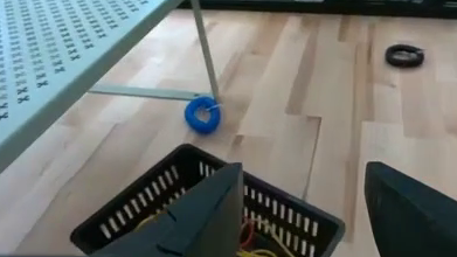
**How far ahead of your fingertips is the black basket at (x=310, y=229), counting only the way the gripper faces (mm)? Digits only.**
124

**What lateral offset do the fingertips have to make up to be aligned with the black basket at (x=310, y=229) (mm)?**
right 15

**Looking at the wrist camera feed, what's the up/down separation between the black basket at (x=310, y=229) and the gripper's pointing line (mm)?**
down 114

